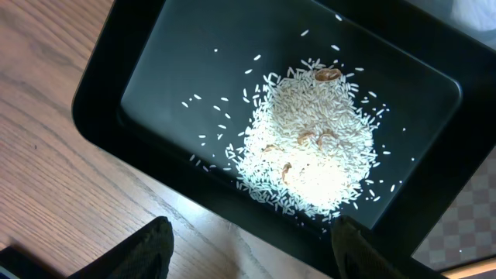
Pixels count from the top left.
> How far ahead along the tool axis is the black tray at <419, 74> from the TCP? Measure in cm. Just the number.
13.0
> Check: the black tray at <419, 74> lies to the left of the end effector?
Nope
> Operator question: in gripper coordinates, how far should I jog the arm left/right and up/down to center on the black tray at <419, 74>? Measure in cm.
13.5 right and 3.2 up
